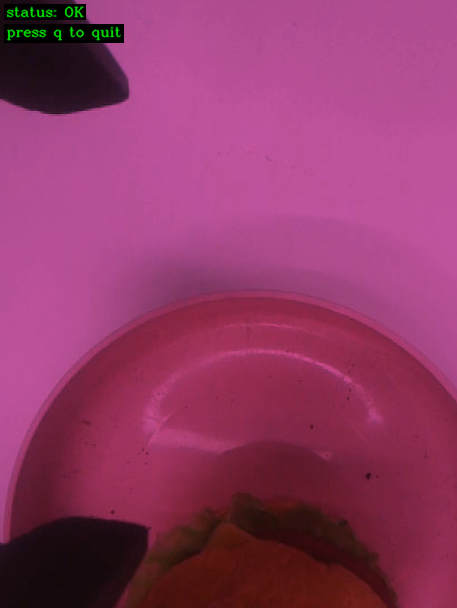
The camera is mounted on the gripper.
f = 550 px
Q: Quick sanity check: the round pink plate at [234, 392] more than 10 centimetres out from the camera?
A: yes
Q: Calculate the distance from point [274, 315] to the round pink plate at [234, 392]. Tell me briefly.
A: About 3.6 centimetres, straight-line.
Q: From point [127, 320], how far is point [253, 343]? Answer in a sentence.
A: It's about 6.2 centimetres.
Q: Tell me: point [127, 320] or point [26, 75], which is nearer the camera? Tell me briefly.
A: Should be point [26, 75].
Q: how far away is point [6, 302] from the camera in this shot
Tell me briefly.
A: Looks like 25.7 centimetres.
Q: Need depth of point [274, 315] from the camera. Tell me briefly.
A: Around 22.6 centimetres.
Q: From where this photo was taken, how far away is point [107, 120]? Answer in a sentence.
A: The depth is 24.5 centimetres.
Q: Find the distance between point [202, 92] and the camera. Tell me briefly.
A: About 23.9 centimetres from the camera.
